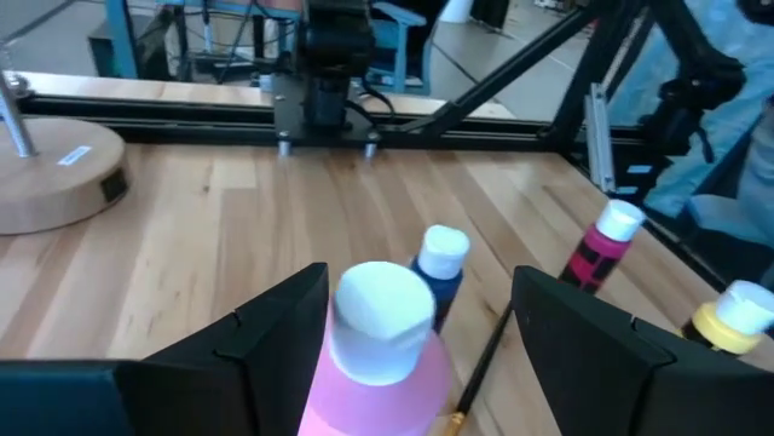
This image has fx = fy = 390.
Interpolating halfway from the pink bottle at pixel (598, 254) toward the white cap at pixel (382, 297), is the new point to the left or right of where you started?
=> left
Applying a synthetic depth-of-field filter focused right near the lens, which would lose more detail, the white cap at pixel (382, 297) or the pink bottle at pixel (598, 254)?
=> the pink bottle
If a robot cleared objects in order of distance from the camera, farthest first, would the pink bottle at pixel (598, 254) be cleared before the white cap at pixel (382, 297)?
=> yes
